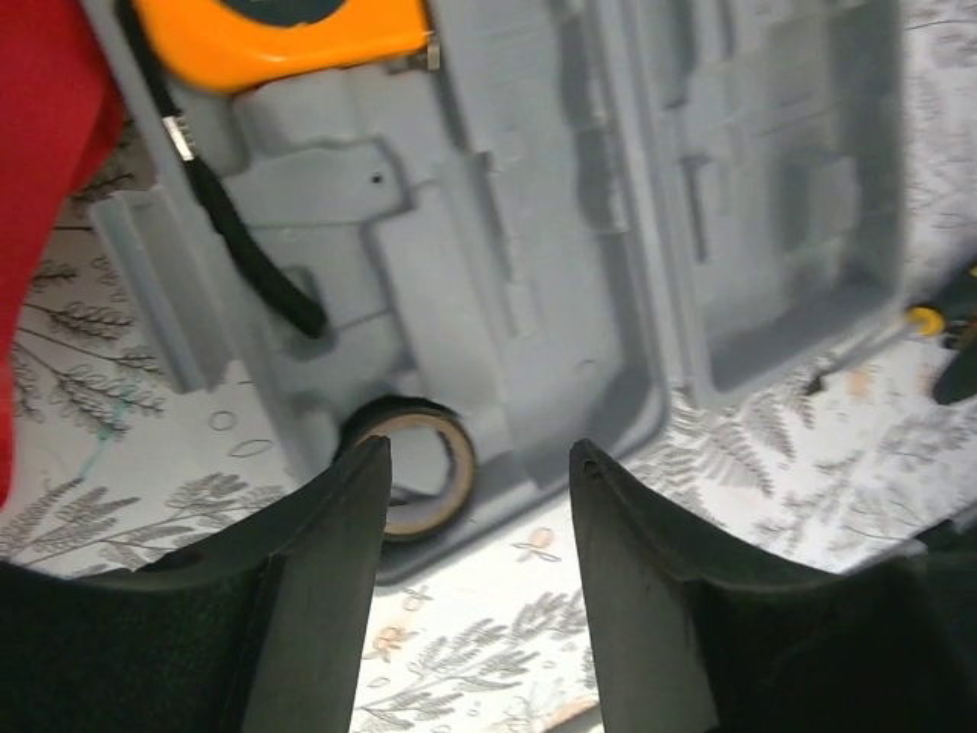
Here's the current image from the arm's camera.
lateral correction for the orange tape measure seen at column 283, row 34	left
the orange tape measure seen at column 283, row 34 distance from lens (centimeters)	12.7
